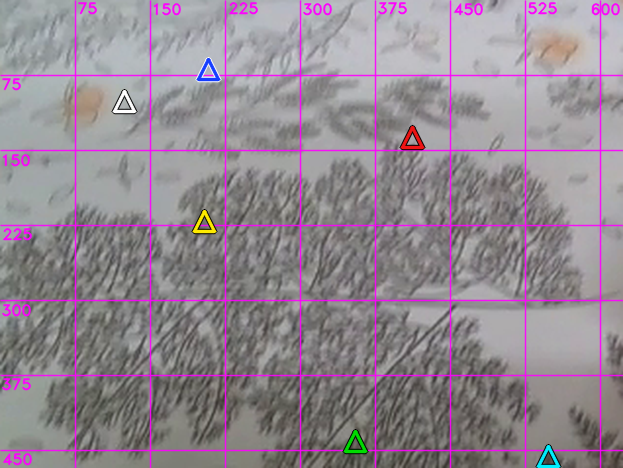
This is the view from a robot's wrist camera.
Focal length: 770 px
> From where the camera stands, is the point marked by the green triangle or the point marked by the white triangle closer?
point marked by the green triangle
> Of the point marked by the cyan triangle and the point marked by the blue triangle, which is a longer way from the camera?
point marked by the blue triangle
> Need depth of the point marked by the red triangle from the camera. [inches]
8.6
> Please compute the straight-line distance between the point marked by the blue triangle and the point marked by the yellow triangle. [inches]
2.5
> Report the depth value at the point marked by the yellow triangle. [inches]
8.3
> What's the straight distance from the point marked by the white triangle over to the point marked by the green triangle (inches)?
5.3
